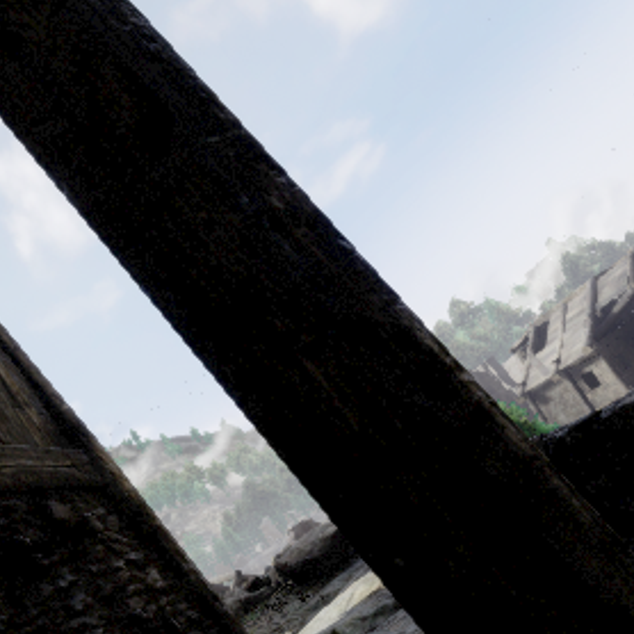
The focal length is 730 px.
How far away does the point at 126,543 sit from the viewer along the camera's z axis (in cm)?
584

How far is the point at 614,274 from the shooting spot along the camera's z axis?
43.5 metres

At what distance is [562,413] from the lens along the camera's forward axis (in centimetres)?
4271

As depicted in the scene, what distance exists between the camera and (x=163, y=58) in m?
1.70

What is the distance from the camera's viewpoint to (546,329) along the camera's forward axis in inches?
1895

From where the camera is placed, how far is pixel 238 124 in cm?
170
